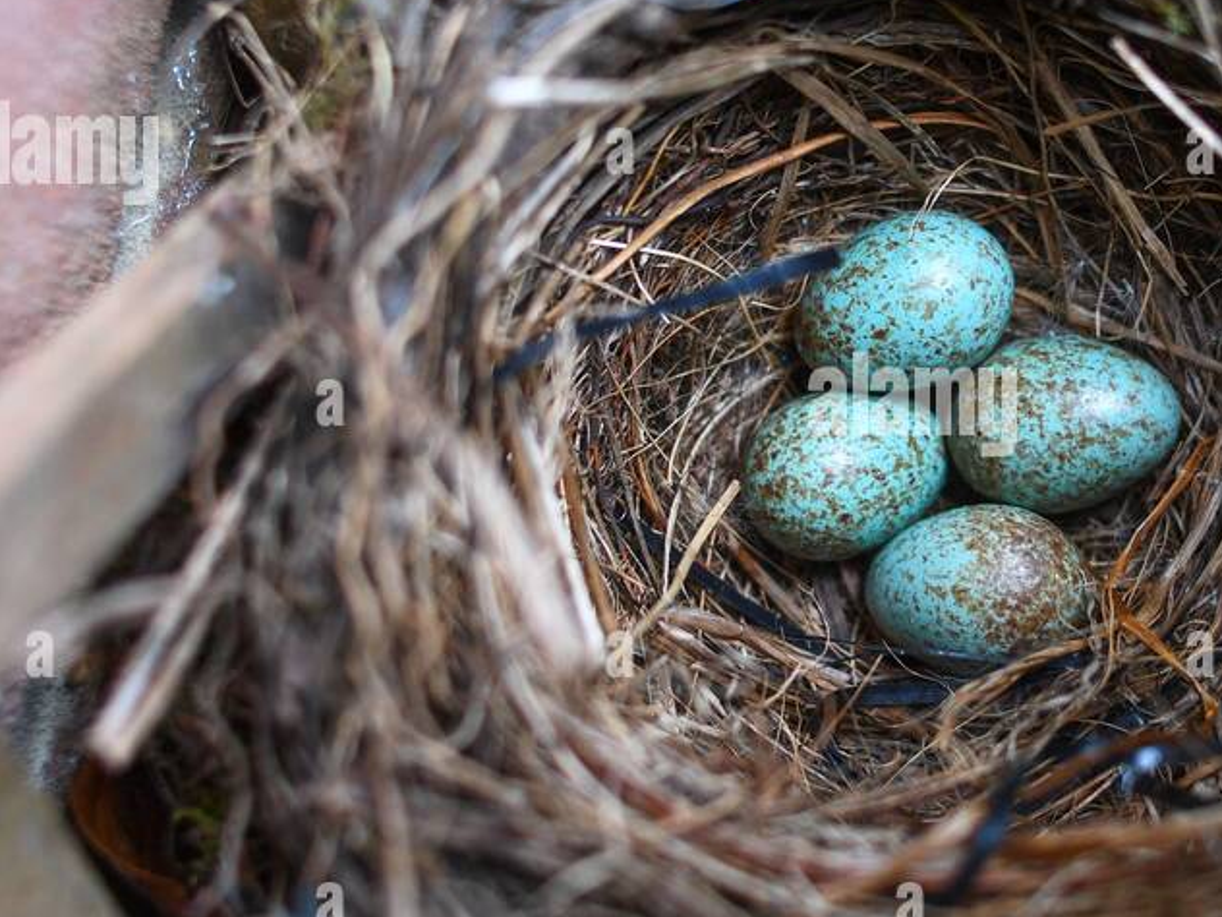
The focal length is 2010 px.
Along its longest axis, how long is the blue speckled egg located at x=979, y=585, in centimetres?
2.8 cm.
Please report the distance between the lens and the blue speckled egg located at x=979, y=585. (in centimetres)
24.3 cm.
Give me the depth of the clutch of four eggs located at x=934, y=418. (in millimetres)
261 mm.
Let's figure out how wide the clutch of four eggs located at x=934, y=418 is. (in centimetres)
5.4 cm.
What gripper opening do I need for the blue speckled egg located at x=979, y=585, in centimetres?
1.9 cm.
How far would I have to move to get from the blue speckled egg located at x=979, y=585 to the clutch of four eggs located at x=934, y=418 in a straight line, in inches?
1.1 in.
